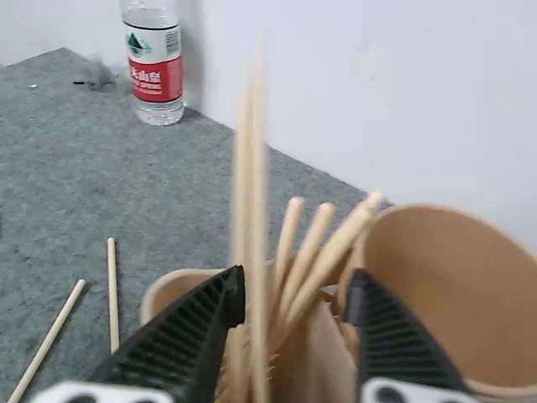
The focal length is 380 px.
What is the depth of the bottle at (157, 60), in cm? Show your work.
Actual size ≈ 6.1 cm
Edge pixels: (129, 63), (180, 59)
Size in pixels = √((180 − 129)² + (63 − 59)²) = 51 px
Distance = focal length × actual size ÷ size in pixels = 380 × 6.1 ÷ 51 = 45.5 cm
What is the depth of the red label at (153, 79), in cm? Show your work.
Actual size ≈ 6.2 cm
Edge pixels: (131, 80), (181, 78)
Size in pixels = √((181 − 131)² + (80 − 78)²) = 50 px
Distance = focal length × actual size ÷ size in pixels = 380 × 6.2 ÷ 50 = 47.1 cm
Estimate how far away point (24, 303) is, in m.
0.32
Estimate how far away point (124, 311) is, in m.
0.32
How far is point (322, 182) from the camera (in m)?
0.46
